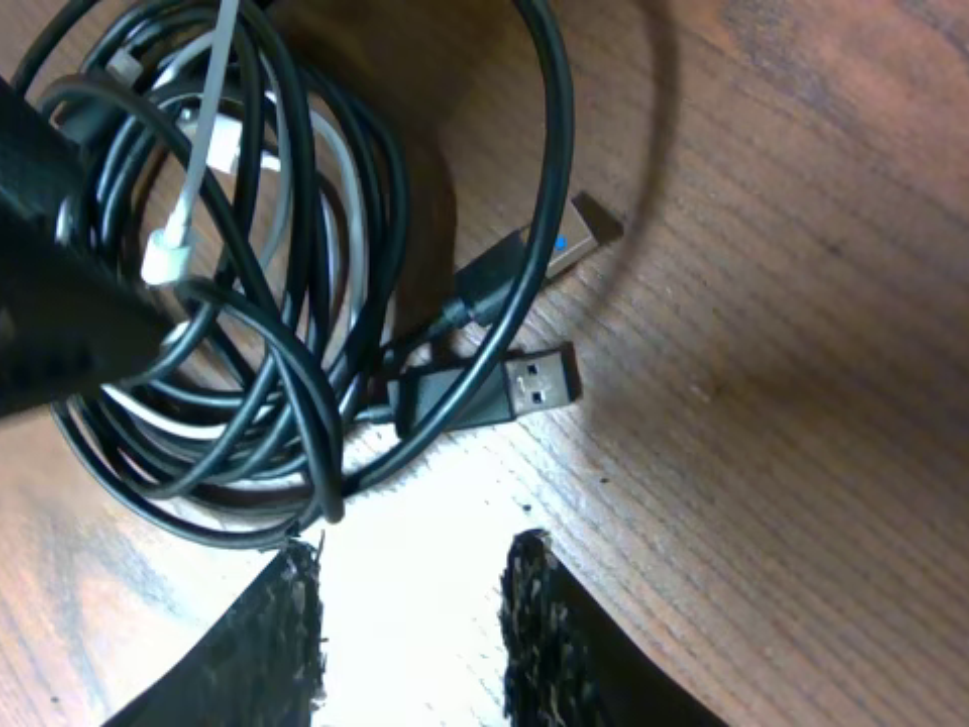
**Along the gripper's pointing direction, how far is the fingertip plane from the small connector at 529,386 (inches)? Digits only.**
2

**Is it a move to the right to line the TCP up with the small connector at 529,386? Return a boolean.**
true

